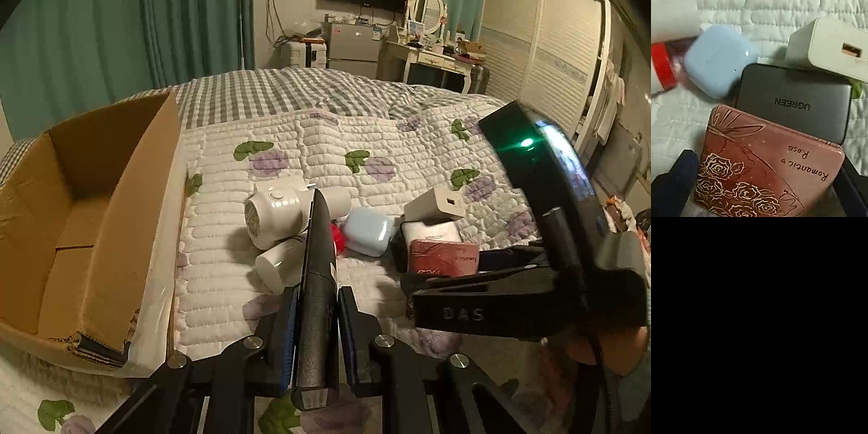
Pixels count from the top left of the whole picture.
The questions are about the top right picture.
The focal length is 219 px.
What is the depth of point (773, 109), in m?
0.12
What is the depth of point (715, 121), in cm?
10.5
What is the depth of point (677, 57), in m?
0.16
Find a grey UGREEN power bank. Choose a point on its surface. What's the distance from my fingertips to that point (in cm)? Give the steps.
Where the fingertips would meet: pixel (765, 156), depth ≈ 12.9 cm
Grey UGREEN power bank: pixel (796, 102), depth ≈ 11.9 cm
Ahead = object depth − fingertip depth = 11.9 − 12.9 = -1.0 cm
Right of the fingertips ≈ 1.7 cm
Down from the fingertips ≈ -3.3 cm
Distance = √(ahead² + right² + down²) = √((-1.0)² + 1.7² + (-3.3)²) = 3.8 cm
